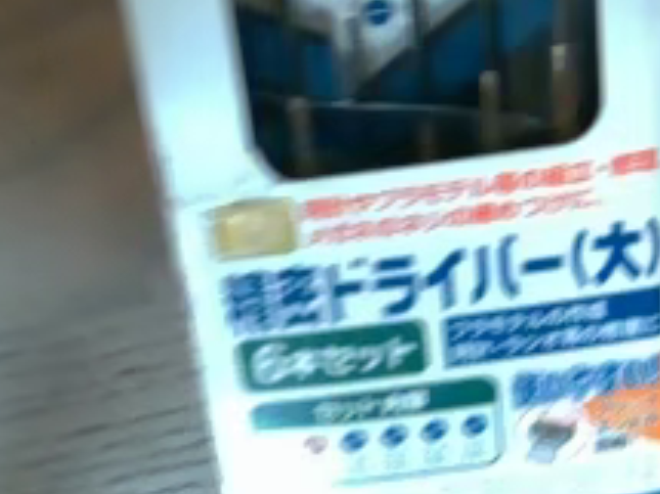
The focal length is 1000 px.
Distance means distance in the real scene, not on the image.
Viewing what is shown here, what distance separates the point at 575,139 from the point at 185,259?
5.8 centimetres

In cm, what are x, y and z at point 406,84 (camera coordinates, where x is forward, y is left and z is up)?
(15.0, -1.1, 2.4)

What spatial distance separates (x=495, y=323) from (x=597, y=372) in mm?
19

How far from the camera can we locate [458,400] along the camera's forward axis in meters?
0.157

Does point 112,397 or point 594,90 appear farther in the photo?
point 112,397

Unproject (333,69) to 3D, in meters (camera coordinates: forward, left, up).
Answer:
(0.149, 0.000, 0.026)

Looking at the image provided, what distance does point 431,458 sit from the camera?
16.0cm

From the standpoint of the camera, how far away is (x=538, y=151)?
0.469 ft

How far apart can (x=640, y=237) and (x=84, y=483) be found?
10.6cm

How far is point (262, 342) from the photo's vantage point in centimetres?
15.1

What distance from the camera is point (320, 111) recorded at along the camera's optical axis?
0.147 metres

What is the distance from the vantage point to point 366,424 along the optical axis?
15.7 cm

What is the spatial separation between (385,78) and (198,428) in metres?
0.072

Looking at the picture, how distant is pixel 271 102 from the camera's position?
14.5cm

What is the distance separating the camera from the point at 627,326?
0.508 ft

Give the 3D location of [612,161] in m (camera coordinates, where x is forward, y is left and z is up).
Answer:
(0.145, -0.039, 0.012)

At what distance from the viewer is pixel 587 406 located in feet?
0.522

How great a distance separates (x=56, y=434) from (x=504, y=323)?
0.083 metres

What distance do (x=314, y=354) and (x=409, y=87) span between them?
1.67 inches

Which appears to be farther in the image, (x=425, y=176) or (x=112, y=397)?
(x=112, y=397)
